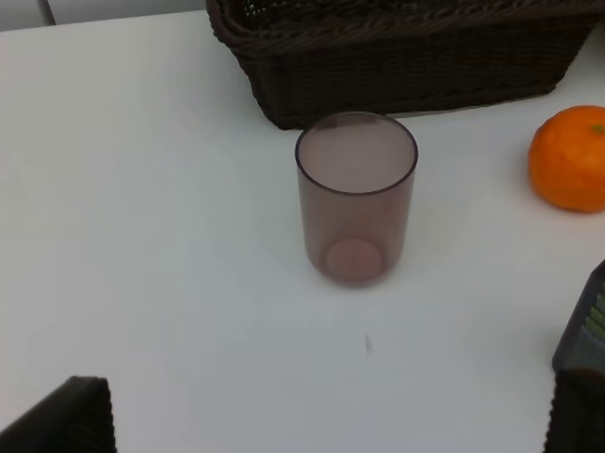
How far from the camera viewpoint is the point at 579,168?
461 millimetres

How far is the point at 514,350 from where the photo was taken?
425mm

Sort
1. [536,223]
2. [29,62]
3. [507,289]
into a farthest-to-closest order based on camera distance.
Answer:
[29,62]
[536,223]
[507,289]

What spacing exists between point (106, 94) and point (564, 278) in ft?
1.276

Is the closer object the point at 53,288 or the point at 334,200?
the point at 334,200

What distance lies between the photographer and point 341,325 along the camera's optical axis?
43.9cm

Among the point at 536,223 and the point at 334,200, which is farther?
the point at 536,223

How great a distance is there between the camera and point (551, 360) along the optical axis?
41.9 cm

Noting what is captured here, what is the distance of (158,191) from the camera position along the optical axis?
51.9 cm

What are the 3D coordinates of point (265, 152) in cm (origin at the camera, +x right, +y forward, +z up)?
(-2.9, 54.1, 5.8)

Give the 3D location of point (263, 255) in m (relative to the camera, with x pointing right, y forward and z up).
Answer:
(-0.026, 0.477, -0.020)

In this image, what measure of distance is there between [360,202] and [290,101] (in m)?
0.171

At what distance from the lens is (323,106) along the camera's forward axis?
0.535 metres

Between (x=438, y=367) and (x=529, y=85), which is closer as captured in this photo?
(x=438, y=367)

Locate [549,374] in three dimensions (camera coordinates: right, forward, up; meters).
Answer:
(0.144, 0.414, -0.086)

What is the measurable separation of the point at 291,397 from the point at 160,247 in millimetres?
145

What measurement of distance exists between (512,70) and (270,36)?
19.2cm

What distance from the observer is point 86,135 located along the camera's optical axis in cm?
56.1

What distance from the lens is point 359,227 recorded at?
39.9 cm

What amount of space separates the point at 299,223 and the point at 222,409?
5.73 inches

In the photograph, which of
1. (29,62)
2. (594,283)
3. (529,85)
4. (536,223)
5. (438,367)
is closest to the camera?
(594,283)

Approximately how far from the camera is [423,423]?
1.301ft

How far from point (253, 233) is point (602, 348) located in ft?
0.768
